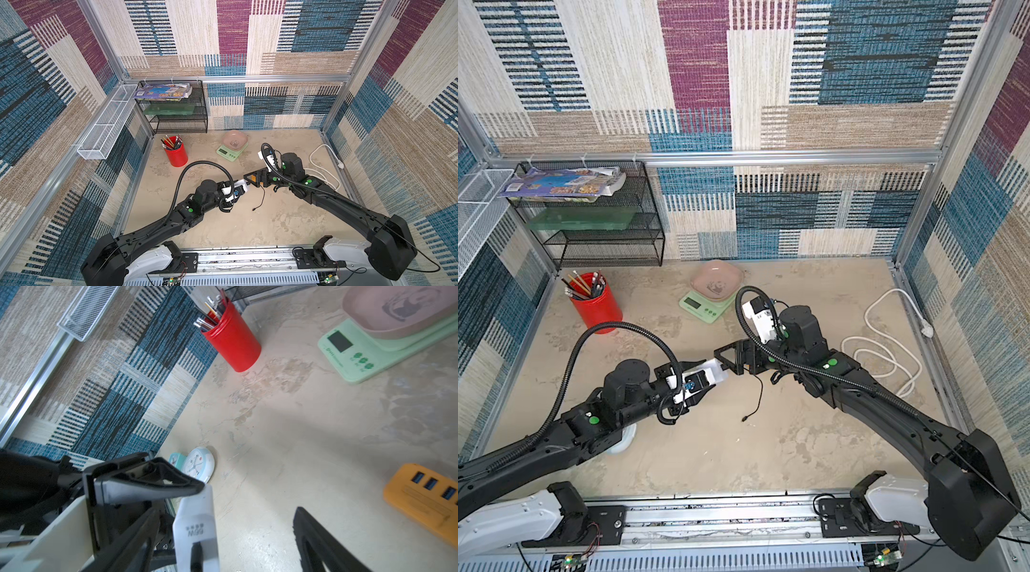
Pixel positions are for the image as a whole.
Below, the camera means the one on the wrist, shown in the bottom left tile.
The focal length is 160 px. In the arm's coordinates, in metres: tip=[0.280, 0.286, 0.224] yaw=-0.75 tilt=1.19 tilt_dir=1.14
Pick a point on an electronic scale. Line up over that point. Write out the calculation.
Electronic scale: pixel (359, 353)
Spot straight below the gripper: (320, 537)
Offset right in the picture ≈ 0.146 m
Offset up in the picture ≈ 0.244 m
Picture right, in the arm's axes = (cos(yaw), sin(yaw)) = (cos(-0.75), sin(-0.75)) = (0.732, -0.682)
Picture up, in the arm's axes = (-sin(yaw), cos(yaw)) = (0.682, 0.732)
Move = offset right * picture right + offset up * picture up = 0.146 * (0.732, -0.682) + 0.244 * (0.682, 0.732) = (0.273, 0.079) m
New position = tip + move = (0.280, 0.286) + (0.273, 0.079) = (0.553, 0.365) m
Distance to move = sqrt(0.273^2 + 0.079^2) = 0.284 m
Lined up to begin with (within 0.02 m)? 0.284 >= 0.02, so no
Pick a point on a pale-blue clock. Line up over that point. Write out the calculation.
Pale-blue clock: pixel (198, 464)
Spot straight below the gripper: (320, 537)
Offset right in the picture ≈ -0.239 m
Offset up in the picture ≈ 0.156 m
Picture right, in the arm's axes = (cos(yaw), sin(yaw)) = (cos(-0.75), sin(-0.75)) = (0.732, -0.682)
Picture up, in the arm's axes = (-sin(yaw), cos(yaw)) = (0.682, 0.732)
Move = offset right * picture right + offset up * picture up = -0.239 * (0.732, -0.682) + 0.156 * (0.682, 0.732) = (-0.069, 0.277) m
New position = tip + move = (0.280, 0.286) + (-0.069, 0.277) = (0.211, 0.563) m
Distance to move = sqrt((-0.069)^2 + 0.277^2) = 0.285 m
Lined up to begin with (within 0.02 m)? 0.285 >= 0.02, so no
